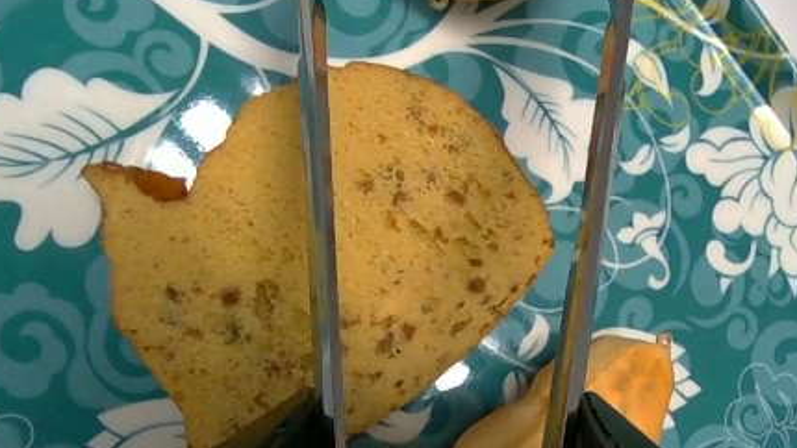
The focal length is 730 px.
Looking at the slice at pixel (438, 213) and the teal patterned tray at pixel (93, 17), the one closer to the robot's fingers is the slice.
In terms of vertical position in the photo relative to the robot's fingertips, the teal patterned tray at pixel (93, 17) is further up.
